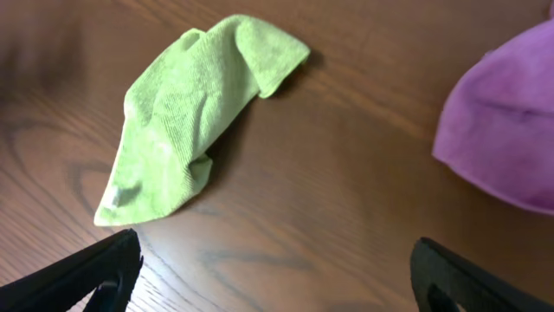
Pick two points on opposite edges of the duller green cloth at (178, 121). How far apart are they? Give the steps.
True size ≈ 28.6 cm
Endpoints: (97, 225), (260, 19)
Size in the image = √((260 - 97)² + (225 - 19)²) = 263 px
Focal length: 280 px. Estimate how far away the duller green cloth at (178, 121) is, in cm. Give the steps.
Depth = focal length · true size / size in the image = 280 · 28.6 / 263 = 30.4 cm
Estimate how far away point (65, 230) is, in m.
0.312
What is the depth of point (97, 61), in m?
0.373
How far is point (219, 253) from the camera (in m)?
0.297
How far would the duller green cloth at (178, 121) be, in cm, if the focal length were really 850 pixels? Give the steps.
Depth = focal length · true size / size in the image = 850 · 28.6 / 263 = 92.4 cm
